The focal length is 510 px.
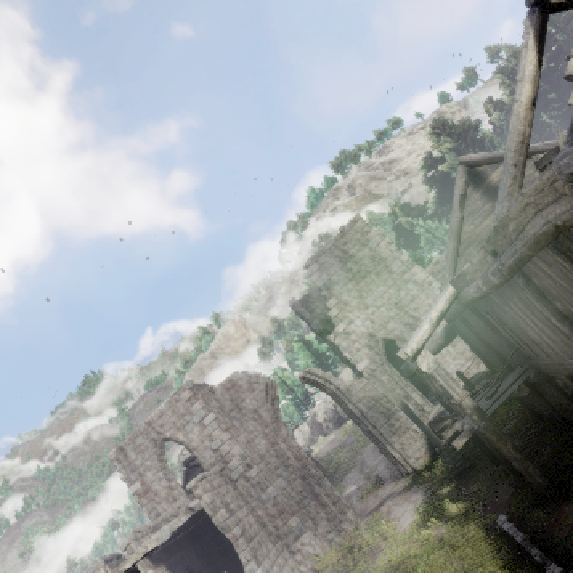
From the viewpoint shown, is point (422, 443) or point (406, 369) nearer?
point (406, 369)

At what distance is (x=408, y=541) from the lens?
1954cm

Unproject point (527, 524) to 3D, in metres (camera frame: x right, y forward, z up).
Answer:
(5.99, 14.81, -6.02)

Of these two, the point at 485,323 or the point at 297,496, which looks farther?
the point at 297,496

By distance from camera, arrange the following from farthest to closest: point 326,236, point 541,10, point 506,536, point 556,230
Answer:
point 326,236, point 506,536, point 541,10, point 556,230

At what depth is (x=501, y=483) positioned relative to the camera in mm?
18017

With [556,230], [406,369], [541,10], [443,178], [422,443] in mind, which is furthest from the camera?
[443,178]

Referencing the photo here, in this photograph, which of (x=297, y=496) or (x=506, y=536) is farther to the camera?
(x=297, y=496)

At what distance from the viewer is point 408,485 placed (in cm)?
2459

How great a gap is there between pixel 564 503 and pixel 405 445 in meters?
12.2

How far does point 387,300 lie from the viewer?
27937 mm

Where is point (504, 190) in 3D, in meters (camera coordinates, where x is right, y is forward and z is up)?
(4.46, 11.48, 2.08)

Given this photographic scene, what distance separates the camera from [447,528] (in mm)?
17222

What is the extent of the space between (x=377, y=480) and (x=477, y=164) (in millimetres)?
16570

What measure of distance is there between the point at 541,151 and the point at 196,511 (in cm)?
1886

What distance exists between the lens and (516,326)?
45.8 ft

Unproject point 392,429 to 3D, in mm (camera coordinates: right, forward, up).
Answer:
(4840, 26519, -6783)

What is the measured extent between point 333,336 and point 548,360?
14475mm

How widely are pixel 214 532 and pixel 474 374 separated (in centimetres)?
1472

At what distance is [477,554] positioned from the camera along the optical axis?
15.2 meters

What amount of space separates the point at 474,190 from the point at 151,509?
21.6m

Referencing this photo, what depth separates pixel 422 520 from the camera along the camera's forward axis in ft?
63.0

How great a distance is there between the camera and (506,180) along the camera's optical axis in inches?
453
